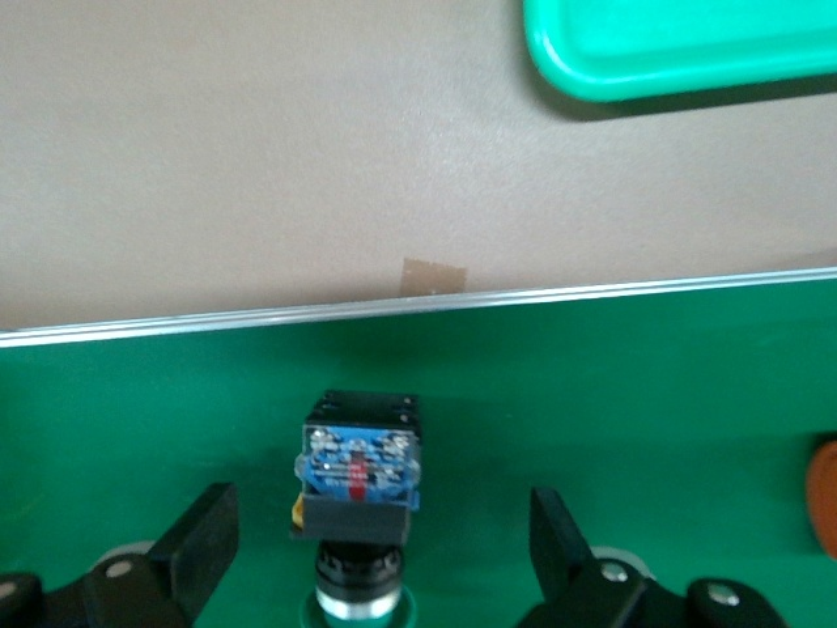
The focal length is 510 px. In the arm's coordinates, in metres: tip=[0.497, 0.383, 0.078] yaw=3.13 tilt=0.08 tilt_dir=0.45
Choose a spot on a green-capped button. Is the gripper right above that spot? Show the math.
Green-capped button: at (360, 474)
Spot straight below the gripper: (388, 500)
Offset right in the image: about -0.005 m
Offset up in the image: about 0.019 m
Image right, in the arm's axes = (cos(yaw), sin(yaw)) = (cos(3.13), sin(3.13)) = (-1.000, 0.012)
Image up, in the arm's axes = (-sin(yaw), cos(yaw)) = (-0.012, -1.000)
Move = offset right * image right + offset up * image up = -0.005 * (-1.000, 0.012) + 0.019 * (-0.012, -1.000) = (0.005, -0.019) m
Goal = tip + move = (0.497, 0.383) + (0.005, -0.019) = (0.502, 0.364) m
Distance to move = sqrt(0.005^2 + (-0.019)^2) = 0.01965 m
Lined up (within 0.02 m)? 0.01965 < 0.02, so yes
